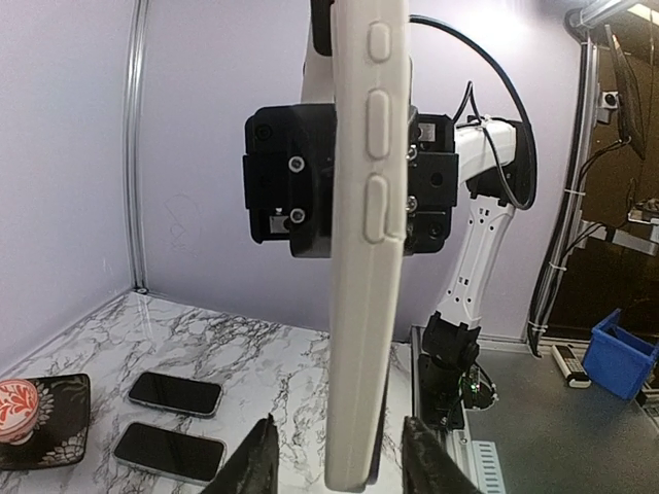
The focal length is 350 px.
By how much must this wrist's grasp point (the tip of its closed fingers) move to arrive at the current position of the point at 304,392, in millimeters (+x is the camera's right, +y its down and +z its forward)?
(-52, 172, 440)

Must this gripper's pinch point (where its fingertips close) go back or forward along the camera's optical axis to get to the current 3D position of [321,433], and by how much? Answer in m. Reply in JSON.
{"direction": "forward", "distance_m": 0.359}

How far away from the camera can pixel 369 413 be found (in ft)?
0.243

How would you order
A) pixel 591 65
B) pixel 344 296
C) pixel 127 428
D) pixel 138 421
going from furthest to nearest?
1. pixel 591 65
2. pixel 138 421
3. pixel 127 428
4. pixel 344 296

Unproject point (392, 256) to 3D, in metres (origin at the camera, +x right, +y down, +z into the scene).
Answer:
(0.011, 0.001, 0.065)

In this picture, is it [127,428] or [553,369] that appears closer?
[127,428]

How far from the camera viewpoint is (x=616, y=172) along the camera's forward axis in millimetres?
549

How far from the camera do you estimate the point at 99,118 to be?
0.630 metres

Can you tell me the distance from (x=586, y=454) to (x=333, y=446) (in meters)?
0.574

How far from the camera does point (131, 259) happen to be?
2.720 feet

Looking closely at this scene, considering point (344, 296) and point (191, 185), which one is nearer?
point (344, 296)

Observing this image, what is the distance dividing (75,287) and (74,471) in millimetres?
466

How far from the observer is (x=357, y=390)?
2.84 inches

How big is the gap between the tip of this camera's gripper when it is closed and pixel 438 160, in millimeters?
132

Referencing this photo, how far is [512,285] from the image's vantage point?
702 millimetres

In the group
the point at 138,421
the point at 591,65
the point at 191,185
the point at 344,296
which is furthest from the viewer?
the point at 191,185

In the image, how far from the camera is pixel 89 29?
20.27 inches

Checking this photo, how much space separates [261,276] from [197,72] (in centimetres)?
50.3

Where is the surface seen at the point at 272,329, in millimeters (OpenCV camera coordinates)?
(-133, 159, 708)

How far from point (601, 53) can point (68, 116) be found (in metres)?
1.110

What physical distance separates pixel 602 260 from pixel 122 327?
54.05 inches

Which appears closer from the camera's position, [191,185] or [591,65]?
[591,65]

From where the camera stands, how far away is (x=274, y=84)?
66.2cm

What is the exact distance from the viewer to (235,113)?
0.695 metres

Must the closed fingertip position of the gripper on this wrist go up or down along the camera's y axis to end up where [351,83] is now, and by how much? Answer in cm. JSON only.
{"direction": "up", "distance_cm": 8.4}

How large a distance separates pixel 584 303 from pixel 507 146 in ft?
2.893

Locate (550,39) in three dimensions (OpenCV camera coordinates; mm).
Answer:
(440, -440, 526)
